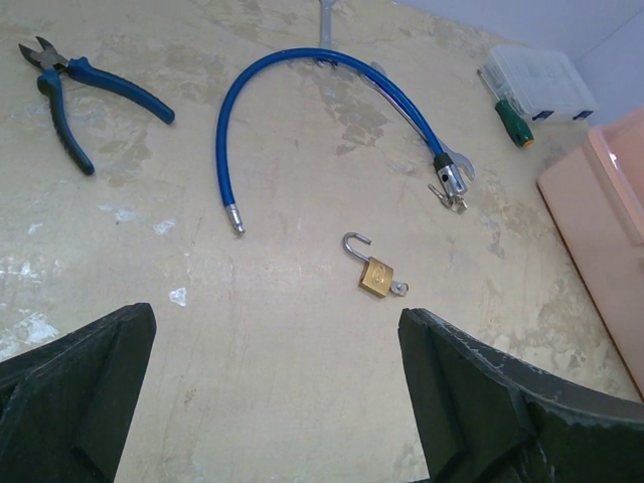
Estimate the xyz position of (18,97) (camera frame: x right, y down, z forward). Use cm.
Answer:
(-28.6, -13.6, 38.9)

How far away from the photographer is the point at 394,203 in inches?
21.29

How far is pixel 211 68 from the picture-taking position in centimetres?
50.5

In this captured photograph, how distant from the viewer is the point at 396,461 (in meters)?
0.405

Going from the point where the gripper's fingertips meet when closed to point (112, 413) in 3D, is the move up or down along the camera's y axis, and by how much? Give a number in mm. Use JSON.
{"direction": "down", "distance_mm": 20}

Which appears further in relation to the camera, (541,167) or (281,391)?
(541,167)

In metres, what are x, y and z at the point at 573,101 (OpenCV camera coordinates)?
(0.430, -0.241, 0.762)

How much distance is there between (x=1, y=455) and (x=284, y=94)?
0.517 m

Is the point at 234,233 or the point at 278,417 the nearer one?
the point at 278,417

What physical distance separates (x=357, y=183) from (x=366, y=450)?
0.293 meters

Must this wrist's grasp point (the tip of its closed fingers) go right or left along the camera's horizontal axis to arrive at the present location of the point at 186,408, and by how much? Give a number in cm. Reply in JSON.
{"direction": "left", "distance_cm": 9.5}

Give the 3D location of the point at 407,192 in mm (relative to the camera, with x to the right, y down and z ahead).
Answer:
(107, -62, 558)

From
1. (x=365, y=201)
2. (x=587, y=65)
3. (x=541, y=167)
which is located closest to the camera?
(x=365, y=201)

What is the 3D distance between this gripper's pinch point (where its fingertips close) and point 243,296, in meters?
0.266

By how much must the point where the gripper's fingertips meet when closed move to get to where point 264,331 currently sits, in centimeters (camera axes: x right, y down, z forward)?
(-3.8, 5.8, 25.3)

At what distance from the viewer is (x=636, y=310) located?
56.4cm

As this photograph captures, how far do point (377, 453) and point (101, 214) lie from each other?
1.099 ft

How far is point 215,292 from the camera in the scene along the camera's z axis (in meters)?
0.396

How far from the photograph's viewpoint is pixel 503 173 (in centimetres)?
66.5

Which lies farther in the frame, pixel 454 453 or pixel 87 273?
pixel 87 273

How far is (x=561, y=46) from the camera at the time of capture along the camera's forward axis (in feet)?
2.928

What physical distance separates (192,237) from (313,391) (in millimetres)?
184

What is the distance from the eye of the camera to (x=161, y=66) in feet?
1.556

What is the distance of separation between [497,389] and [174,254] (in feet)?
1.166

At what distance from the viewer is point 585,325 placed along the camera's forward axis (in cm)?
60.1

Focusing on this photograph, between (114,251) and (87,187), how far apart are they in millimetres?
67

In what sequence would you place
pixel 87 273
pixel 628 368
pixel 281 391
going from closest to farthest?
pixel 87 273
pixel 281 391
pixel 628 368
